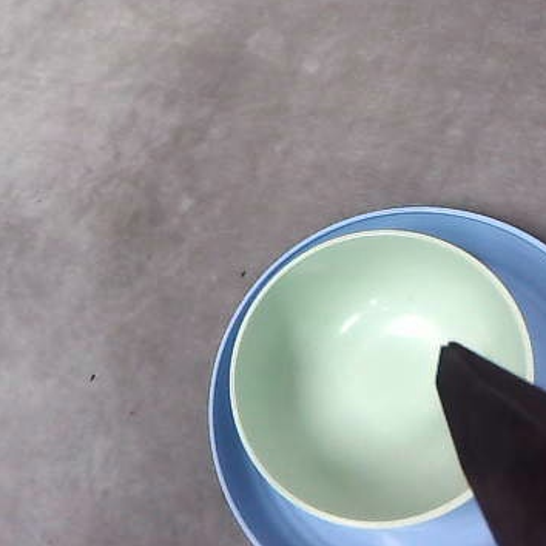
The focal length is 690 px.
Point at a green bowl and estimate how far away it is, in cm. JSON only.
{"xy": [340, 417], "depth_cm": 36.2}
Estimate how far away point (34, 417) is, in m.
0.466
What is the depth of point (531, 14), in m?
0.436
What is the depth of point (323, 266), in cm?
36.3
